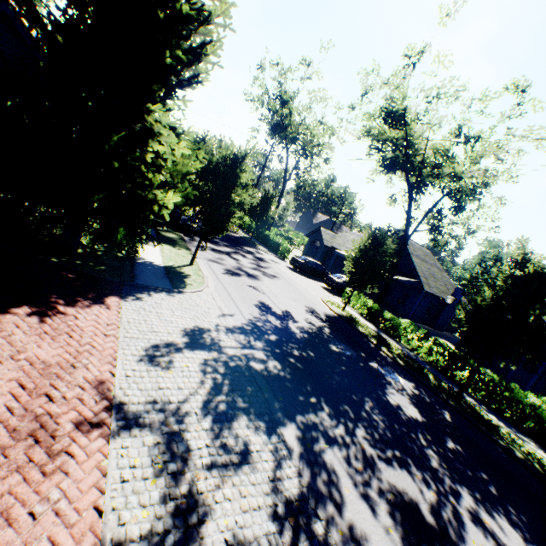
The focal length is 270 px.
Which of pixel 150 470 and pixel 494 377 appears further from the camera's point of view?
pixel 494 377

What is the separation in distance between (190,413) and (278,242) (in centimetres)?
2773

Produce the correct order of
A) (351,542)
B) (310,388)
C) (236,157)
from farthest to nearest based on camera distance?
1. (236,157)
2. (310,388)
3. (351,542)

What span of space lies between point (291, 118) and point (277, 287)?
2788 cm

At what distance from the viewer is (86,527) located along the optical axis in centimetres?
318

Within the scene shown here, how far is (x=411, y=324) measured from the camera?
17.0 metres

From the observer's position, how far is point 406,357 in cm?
1487

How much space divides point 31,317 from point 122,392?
260cm

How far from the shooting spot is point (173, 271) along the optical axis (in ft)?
39.4

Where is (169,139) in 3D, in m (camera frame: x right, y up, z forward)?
(-3.09, 3.98, 8.13)

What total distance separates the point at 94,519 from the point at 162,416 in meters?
1.72

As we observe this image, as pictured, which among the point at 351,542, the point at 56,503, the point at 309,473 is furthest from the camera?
the point at 309,473

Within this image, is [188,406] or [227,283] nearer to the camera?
[188,406]

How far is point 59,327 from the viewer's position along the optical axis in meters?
5.84

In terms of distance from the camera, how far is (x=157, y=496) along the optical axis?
3.76 m

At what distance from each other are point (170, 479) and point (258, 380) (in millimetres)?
3446

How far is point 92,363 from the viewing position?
5.41 metres

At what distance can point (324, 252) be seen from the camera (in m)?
39.8

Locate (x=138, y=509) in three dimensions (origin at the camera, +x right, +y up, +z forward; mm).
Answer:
(-1737, -3061, 3529)

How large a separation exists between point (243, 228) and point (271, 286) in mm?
25462

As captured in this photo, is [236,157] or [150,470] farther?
[236,157]

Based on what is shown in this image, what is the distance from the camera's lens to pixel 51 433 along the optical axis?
12.7 ft

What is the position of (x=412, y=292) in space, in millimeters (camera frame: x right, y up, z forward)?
(14282, -1965, 27953)
